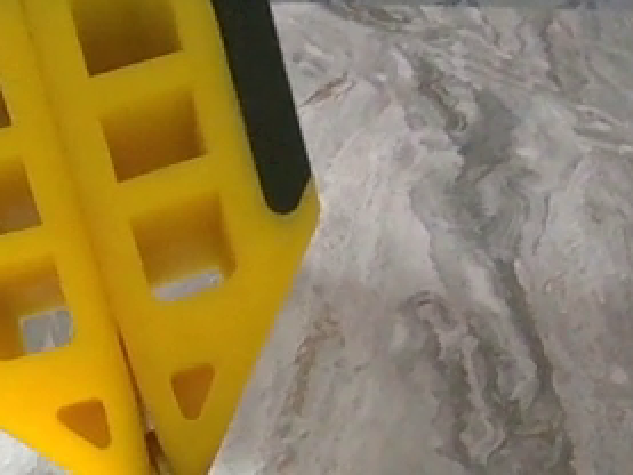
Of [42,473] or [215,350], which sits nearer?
[215,350]

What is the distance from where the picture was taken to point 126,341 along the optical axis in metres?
0.096

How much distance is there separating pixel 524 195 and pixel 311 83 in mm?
162

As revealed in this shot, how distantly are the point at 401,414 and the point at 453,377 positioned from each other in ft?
0.127

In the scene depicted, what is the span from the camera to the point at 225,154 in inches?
3.78

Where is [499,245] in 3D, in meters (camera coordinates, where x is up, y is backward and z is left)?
(-0.004, -0.538, -0.106)

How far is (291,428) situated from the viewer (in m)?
0.425

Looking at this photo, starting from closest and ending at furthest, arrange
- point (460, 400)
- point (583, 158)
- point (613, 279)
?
1. point (460, 400)
2. point (613, 279)
3. point (583, 158)

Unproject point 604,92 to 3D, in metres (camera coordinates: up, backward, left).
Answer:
(0.107, -0.674, -0.209)

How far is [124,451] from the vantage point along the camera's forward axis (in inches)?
3.83

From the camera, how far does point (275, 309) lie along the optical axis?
0.327ft

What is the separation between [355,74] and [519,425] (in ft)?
0.946

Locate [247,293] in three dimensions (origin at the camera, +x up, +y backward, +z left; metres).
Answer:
(-0.006, -0.099, 0.008)

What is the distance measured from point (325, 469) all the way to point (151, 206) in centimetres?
33.7

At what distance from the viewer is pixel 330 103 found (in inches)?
23.94

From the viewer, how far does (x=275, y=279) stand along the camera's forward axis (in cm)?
9.9

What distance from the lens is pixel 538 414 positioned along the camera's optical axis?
18.01 inches

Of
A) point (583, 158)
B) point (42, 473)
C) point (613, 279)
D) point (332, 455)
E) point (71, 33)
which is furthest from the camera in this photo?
point (583, 158)

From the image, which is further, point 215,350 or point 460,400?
point 460,400

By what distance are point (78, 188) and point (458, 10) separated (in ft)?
2.195

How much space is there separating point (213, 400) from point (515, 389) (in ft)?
1.267

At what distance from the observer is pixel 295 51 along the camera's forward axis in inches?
25.35

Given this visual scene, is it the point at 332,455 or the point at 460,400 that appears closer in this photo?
the point at 332,455
